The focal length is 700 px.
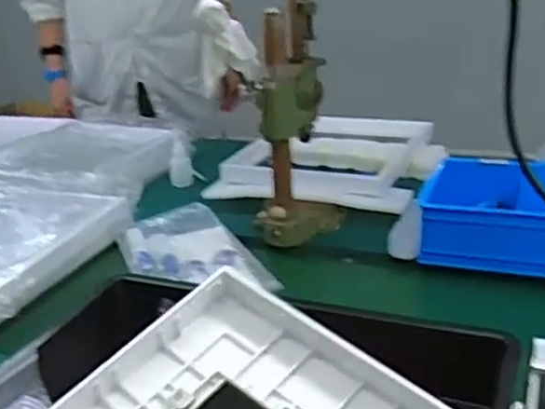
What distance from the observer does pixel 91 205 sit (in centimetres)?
107.5

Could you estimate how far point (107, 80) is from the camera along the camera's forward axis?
6.019 feet

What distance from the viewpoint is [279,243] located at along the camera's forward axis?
1.00 m

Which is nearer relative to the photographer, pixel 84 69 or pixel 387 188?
pixel 387 188

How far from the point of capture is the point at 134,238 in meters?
1.02

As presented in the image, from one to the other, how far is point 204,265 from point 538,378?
0.56m

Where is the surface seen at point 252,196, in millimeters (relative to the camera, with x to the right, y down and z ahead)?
(-33, -13, 1184)

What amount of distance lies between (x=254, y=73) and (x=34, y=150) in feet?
1.79

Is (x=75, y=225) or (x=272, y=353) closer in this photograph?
(x=272, y=353)

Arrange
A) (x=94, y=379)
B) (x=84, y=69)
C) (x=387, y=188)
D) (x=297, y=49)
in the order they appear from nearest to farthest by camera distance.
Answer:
1. (x=94, y=379)
2. (x=297, y=49)
3. (x=387, y=188)
4. (x=84, y=69)

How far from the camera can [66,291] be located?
37.74 inches

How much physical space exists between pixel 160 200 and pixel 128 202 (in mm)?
307

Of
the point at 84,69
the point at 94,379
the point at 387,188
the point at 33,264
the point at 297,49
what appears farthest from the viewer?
the point at 84,69

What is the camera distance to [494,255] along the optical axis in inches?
35.25

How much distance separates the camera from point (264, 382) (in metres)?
0.33

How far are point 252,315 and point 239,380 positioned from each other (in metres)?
0.04

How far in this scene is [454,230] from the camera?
89.6 cm

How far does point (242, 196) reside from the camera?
1189 millimetres

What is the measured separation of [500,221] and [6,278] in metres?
0.61

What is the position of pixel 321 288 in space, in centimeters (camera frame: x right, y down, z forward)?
(7.1, 12.1, 100.5)

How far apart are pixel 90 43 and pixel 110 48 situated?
52mm

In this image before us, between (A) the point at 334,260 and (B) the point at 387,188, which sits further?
(B) the point at 387,188

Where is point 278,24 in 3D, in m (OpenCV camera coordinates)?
(0.006, -0.224, 0.902)
